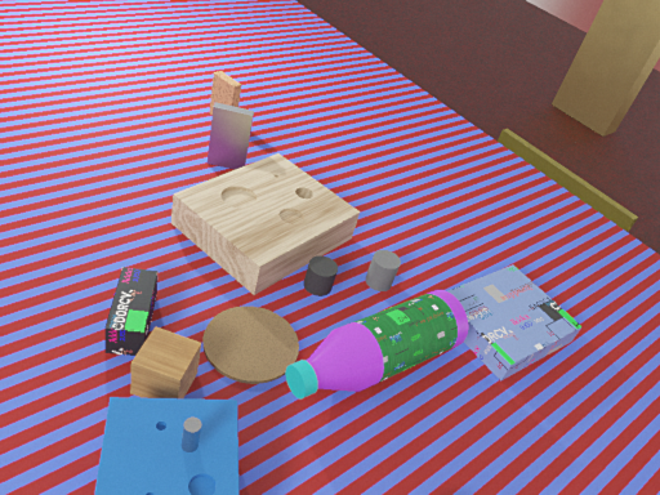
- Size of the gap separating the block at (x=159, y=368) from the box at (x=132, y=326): 0.8 cm
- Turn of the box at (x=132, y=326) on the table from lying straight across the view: 87 deg
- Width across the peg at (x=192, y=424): 1.2 cm
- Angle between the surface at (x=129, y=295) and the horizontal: 0 deg
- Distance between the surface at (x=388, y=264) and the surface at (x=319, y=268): 7.7 cm
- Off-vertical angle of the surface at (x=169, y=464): 90 deg
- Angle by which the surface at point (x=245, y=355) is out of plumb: 90 deg
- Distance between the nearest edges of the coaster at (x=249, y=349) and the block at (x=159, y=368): 1.5 cm
